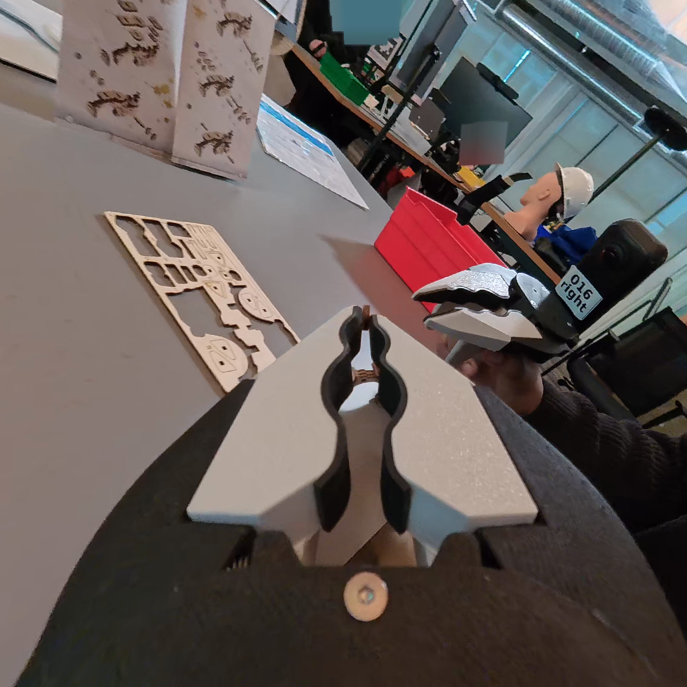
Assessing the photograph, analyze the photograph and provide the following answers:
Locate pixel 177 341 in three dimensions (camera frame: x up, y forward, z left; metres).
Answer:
(0.001, 0.242, 0.104)

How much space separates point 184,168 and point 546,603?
0.450 m

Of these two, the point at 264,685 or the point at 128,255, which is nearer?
the point at 264,685

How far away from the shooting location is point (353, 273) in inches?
19.01

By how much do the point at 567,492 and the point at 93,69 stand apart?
424mm

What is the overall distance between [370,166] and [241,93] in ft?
10.620

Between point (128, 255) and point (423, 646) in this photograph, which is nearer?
point (423, 646)

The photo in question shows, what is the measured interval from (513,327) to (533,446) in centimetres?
20.2

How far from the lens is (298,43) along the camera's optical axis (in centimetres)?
248.7

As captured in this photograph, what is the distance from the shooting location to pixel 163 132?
14.52 inches

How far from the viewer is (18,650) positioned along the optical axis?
0.407 feet

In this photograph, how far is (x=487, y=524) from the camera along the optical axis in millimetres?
61

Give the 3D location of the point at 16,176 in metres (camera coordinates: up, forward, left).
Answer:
(0.107, 0.255, 0.209)

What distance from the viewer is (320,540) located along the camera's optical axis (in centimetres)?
20.6

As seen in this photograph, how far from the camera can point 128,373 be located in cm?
20.8

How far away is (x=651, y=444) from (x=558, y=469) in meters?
0.389

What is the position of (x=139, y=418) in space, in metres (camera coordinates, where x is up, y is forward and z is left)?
(-0.039, 0.195, 0.103)

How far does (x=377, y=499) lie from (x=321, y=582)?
0.215 m

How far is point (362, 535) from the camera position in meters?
0.225

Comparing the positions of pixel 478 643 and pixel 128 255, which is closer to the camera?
pixel 478 643

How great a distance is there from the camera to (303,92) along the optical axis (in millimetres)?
2392
